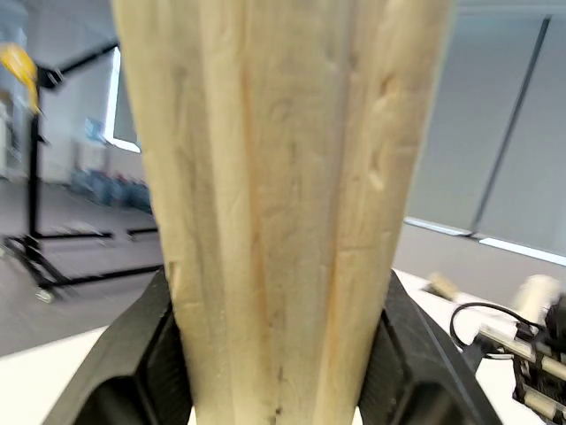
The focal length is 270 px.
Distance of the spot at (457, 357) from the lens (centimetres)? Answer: Roughly 5.4 cm.
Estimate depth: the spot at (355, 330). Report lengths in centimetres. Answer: Roughly 6.0 cm.
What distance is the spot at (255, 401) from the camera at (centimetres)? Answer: Roughly 6.9 cm.
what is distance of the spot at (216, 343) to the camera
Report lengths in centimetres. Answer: Roughly 6.2 cm.
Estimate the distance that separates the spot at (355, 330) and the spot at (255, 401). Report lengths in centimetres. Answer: Roughly 3.2 cm.
